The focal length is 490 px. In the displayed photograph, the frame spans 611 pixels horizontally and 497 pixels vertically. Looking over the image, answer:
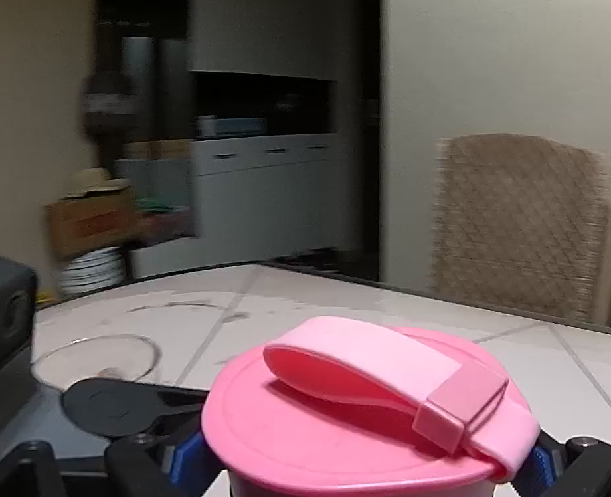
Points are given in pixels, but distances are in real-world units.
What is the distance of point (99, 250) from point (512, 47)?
5.907ft

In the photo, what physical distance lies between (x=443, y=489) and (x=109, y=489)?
0.231 ft

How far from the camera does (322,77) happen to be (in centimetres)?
303.4

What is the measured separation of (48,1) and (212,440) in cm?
253.1

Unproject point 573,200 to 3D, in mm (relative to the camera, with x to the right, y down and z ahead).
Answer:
(604, -121, 1008)

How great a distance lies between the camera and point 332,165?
10.532ft

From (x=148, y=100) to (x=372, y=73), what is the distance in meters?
1.446

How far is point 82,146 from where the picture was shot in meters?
2.246

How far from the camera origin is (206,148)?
8.048 feet

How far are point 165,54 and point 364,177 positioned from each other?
5.019 ft

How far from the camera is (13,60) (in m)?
1.875

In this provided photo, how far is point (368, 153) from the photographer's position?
321.3 cm

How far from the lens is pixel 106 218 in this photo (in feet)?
6.804

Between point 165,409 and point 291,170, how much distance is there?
109.84 inches

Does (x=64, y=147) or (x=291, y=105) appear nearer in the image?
(x=64, y=147)

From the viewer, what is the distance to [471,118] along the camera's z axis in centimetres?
127.3

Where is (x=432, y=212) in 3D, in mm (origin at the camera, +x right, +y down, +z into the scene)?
(367, -109, 1409)

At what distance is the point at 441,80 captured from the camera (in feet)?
4.300

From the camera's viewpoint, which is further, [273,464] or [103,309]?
[103,309]

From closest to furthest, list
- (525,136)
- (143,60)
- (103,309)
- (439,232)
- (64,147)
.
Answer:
(103,309) → (525,136) → (439,232) → (64,147) → (143,60)

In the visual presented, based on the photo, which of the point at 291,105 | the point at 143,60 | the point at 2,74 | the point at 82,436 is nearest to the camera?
the point at 82,436

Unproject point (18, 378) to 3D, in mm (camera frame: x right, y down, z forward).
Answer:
(-115, 47, 167)

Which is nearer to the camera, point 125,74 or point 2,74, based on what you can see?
point 2,74
